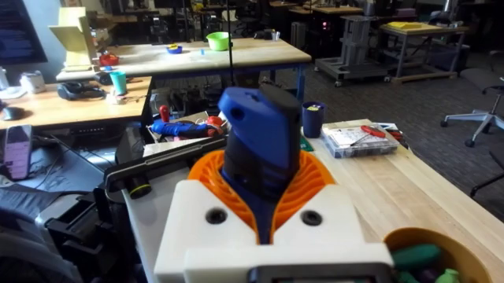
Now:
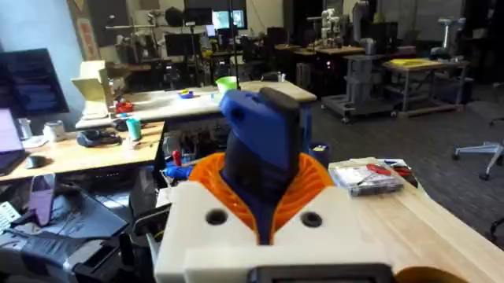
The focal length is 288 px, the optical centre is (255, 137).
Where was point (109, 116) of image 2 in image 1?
[92, 69]
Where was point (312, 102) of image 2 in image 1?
[305, 63]
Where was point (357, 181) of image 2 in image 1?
[350, 143]
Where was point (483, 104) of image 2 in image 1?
[477, 72]
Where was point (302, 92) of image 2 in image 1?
[297, 52]
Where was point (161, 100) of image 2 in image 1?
[147, 54]
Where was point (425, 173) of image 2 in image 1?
[413, 138]
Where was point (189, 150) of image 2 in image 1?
[178, 108]
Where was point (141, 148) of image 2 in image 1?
[126, 103]
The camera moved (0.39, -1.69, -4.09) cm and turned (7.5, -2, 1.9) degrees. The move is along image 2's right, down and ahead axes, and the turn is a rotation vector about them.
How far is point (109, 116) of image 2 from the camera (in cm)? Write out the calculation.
In image 1: (92, 69)
Lens distortion: small
With the camera's turn undone = (92, 69) rotated by (-7.5, 2, -1.9) degrees = (107, 114)
Parallax in x = 107 - 109 = -2 px, too small to triangulate
Estimated depth ~ 209.0 cm
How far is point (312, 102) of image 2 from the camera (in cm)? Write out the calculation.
In image 1: (305, 63)
Lens distortion: small
With the camera's turn undone = (305, 63) rotated by (-7.5, 2, -1.9) degrees = (312, 100)
Parallax in y = 100 - 102 = -2 px, too small to triangulate
Estimated depth ~ 237.6 cm
